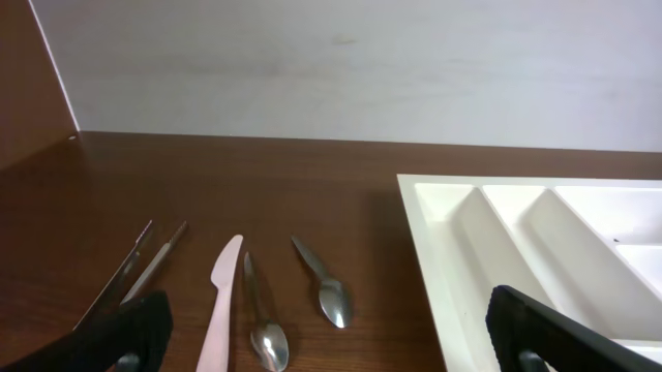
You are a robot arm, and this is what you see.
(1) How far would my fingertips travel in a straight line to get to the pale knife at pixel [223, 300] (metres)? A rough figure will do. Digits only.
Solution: 0.24
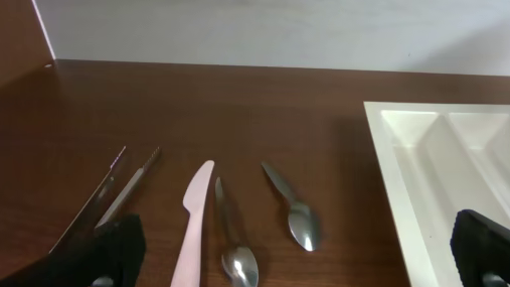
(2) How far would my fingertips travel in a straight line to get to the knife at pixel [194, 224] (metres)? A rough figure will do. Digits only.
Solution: 0.24
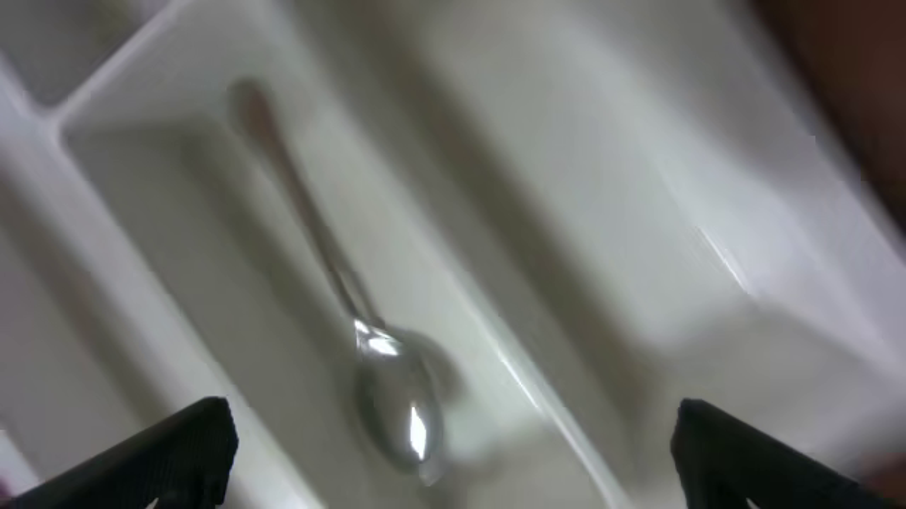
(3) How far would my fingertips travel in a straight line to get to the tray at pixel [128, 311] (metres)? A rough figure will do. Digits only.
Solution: 0.22
